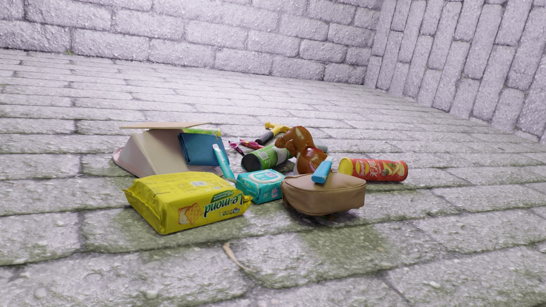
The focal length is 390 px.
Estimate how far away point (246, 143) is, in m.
1.306
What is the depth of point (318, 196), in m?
0.904
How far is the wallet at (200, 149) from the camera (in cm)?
107.4
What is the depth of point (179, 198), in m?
0.823
